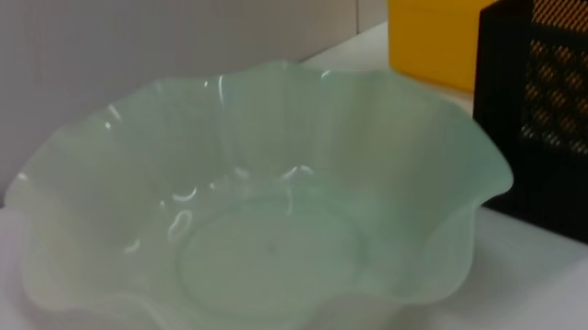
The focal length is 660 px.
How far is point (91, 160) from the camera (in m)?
0.327
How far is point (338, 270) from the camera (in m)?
0.311
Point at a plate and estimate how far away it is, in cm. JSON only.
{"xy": [251, 201], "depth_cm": 36.1}
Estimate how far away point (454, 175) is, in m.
0.316
